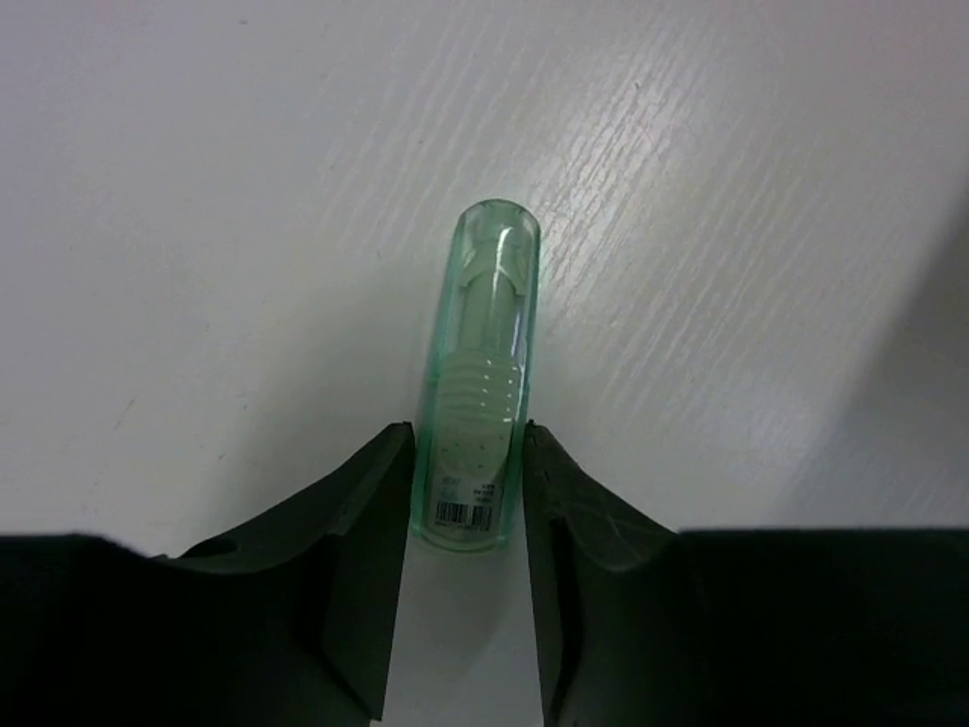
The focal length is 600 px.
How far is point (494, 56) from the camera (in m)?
0.144
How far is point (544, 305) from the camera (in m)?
0.148
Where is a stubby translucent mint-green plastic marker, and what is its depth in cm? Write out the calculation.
Pixel: (476, 394)
Edges: (459, 551), (495, 200)
Size in pixels = sqrt((495 - 459)^2 + (551 - 200)^2) = 353 px
True size ≈ 8.6 cm
Depth = focal length * true size / size in pixels = 600 * 8.6 / 353 = 14.6 cm
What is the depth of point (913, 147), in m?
0.147
